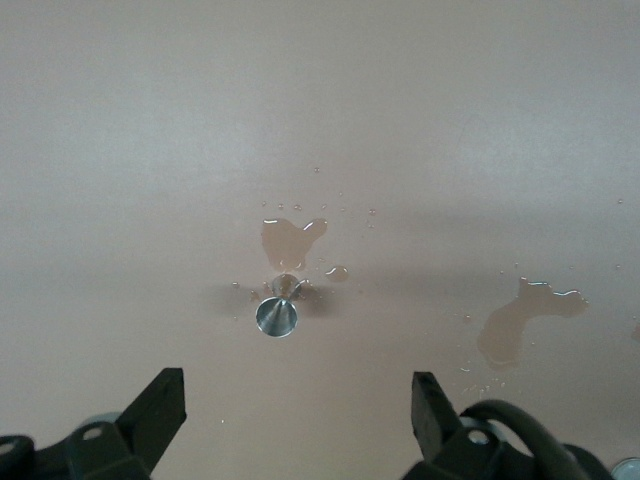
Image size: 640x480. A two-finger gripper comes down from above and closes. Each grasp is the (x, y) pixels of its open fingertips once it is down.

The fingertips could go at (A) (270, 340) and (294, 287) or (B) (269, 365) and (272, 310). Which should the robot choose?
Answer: A

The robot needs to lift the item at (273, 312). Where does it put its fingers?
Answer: [[251, 305], [302, 322]]

